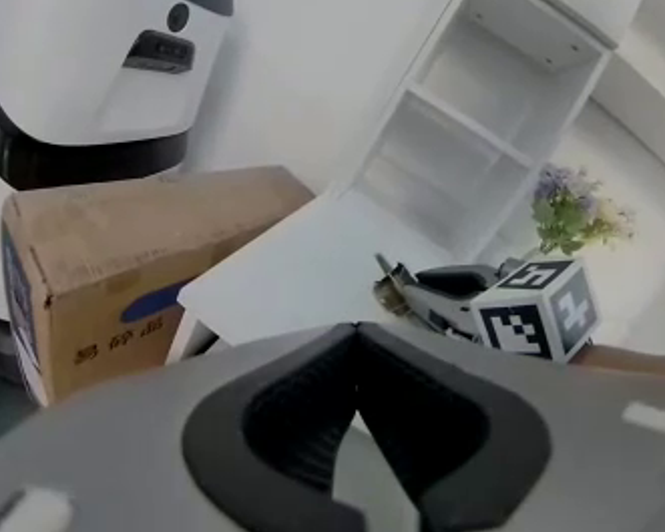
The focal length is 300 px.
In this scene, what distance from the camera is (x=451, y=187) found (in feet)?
2.288

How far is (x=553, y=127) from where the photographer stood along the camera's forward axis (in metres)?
0.408

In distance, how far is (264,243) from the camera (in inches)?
13.73

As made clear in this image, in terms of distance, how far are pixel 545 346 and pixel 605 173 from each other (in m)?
0.711

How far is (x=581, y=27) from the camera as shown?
293 mm

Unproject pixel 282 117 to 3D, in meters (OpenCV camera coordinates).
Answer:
(-0.146, -0.401, 0.758)

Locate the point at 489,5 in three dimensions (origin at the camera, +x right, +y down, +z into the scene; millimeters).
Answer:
(302, -482, 388)

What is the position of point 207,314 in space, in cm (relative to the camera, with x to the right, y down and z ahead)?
(-9.9, 4.1, 24.5)

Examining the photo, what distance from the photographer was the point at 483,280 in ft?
1.030

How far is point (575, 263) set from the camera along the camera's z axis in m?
0.206

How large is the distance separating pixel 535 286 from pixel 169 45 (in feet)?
2.093

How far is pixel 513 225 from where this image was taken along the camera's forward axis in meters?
0.691

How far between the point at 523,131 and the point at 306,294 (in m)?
0.584

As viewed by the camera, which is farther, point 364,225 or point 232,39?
point 232,39

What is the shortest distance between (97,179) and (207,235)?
0.919 ft

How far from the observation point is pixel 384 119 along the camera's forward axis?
1.502 ft

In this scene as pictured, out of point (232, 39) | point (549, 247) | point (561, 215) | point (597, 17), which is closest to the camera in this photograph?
point (597, 17)

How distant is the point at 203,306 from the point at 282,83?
2.315ft

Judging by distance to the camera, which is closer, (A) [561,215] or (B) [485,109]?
(A) [561,215]

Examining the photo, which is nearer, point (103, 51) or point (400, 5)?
point (103, 51)

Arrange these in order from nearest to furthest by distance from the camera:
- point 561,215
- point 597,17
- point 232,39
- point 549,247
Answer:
point 597,17 → point 561,215 → point 549,247 → point 232,39

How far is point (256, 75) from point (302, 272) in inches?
26.84

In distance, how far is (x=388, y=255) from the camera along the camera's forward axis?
0.489 meters
